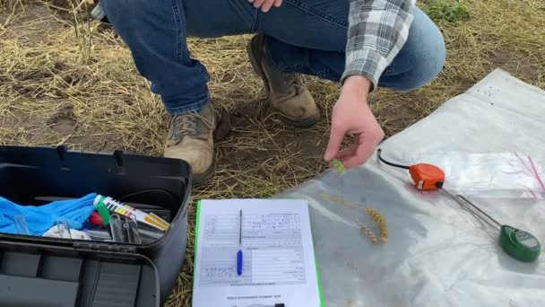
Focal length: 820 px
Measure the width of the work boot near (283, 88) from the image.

approx. 0.09 metres

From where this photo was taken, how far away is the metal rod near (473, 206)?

approx. 1.70 metres

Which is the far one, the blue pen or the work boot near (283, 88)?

the work boot

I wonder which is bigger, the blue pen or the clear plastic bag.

the clear plastic bag

